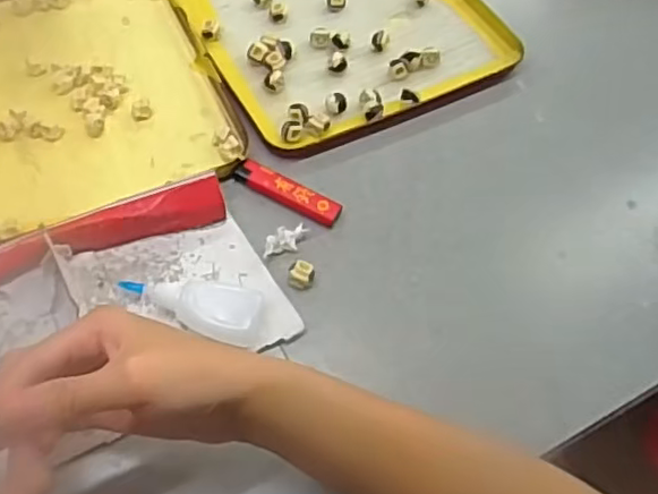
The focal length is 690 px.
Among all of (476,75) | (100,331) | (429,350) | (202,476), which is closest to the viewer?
(100,331)

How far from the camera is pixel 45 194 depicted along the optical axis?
1.517 feet

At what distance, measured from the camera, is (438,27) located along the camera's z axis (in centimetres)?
58.8

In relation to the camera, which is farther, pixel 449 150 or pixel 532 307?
pixel 449 150

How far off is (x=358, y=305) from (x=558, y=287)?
13.5 cm

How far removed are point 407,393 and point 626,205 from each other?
0.22 m

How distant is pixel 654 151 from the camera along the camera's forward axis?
0.53m

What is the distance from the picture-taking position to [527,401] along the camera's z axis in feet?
1.47

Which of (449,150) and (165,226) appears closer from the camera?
(165,226)

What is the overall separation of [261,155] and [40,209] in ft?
0.52

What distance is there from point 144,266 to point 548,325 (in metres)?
0.26

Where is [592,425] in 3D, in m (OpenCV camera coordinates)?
(0.152, 0.102, 0.440)

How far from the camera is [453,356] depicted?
456 mm

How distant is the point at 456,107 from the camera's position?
0.55 metres

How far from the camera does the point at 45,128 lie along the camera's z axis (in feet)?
1.58

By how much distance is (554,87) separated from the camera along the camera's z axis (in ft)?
1.87

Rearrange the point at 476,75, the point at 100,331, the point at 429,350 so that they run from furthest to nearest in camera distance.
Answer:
the point at 476,75, the point at 429,350, the point at 100,331

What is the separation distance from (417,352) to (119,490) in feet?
0.63

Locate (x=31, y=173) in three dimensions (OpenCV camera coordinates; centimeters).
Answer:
(-21.4, -5.3, 47.3)

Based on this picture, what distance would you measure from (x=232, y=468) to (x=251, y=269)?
126 mm

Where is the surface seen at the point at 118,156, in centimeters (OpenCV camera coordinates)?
(-15.5, -6.6, 48.8)

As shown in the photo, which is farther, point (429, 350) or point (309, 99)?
point (309, 99)

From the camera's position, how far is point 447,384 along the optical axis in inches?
17.56
